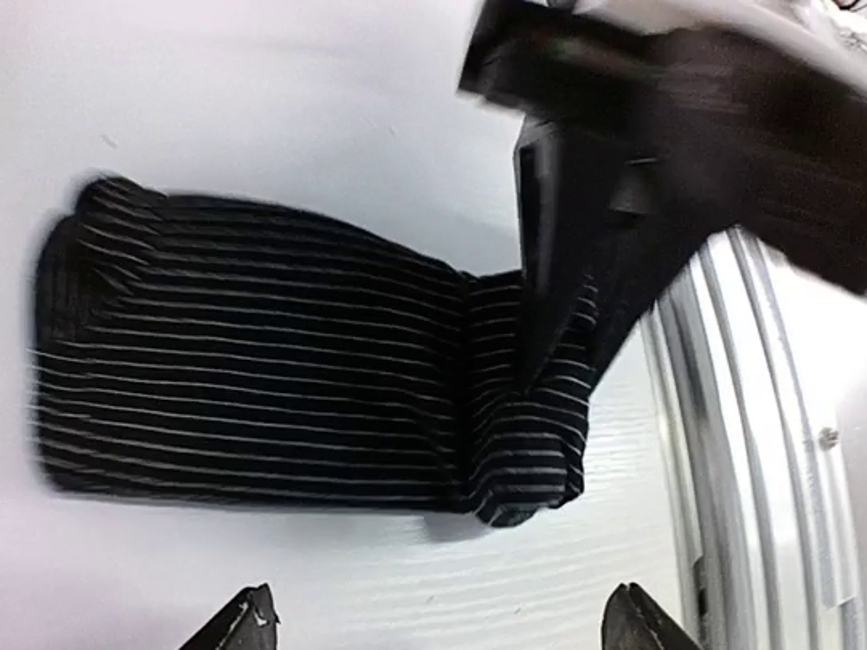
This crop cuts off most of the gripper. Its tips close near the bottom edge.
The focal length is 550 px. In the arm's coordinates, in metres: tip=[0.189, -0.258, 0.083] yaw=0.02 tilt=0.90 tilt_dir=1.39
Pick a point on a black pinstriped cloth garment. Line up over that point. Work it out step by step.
Black pinstriped cloth garment: pixel (236, 350)
Going straight down, the gripper lands at: (379, 600)
Gap right in the image ≈ -0.052 m
Gap up in the image ≈ 0.078 m
Image right, in the arm's axes = (cos(yaw), sin(yaw)) = (cos(0.02), sin(0.02)) = (1.000, 0.020)
Image up, in the arm's axes = (-sin(yaw), cos(yaw)) = (-0.020, 1.000)
Move = gap right × image right + gap up × image up = -0.052 × (1.000, 0.020) + 0.078 × (-0.020, 1.000) = (-0.054, 0.077) m
Goal = tip + move = (0.189, -0.258) + (-0.054, 0.077) = (0.135, -0.181) m
Length of the move = √((-0.054)² + 0.077²) = 0.094 m
Lined up before moving (within 0.02 m)? 0.094 ≥ 0.02, so no
